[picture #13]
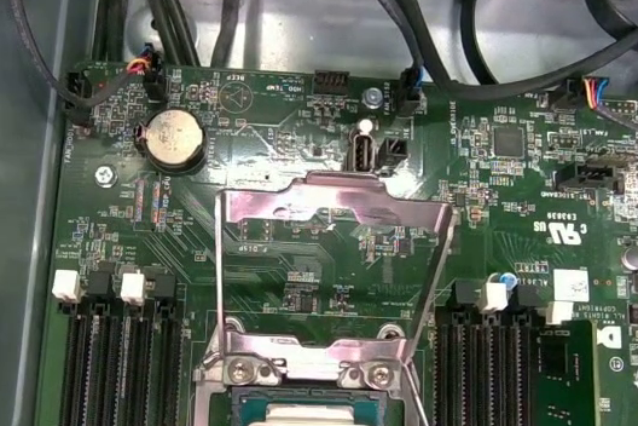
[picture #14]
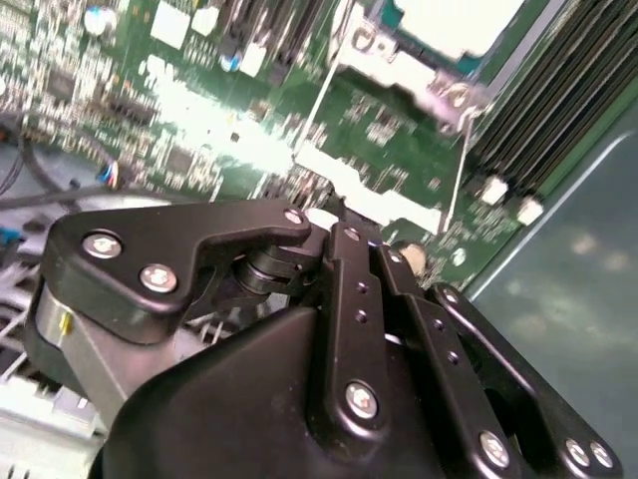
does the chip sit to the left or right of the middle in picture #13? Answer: right
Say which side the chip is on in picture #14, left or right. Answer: left
